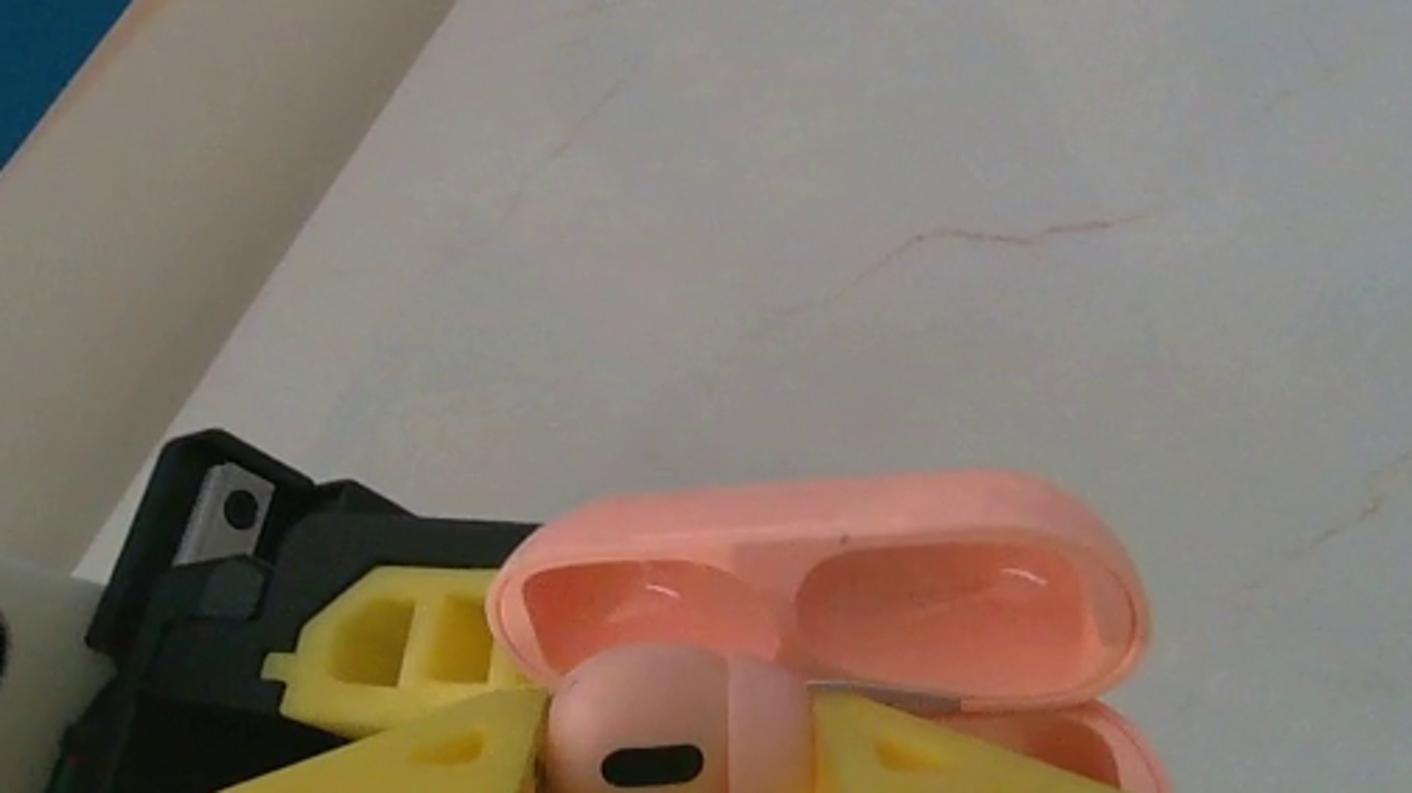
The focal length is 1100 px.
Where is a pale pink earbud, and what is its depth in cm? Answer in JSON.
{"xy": [651, 760], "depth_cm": 8.1}
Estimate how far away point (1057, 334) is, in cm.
31.5
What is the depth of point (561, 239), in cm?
48.2
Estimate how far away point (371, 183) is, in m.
0.617
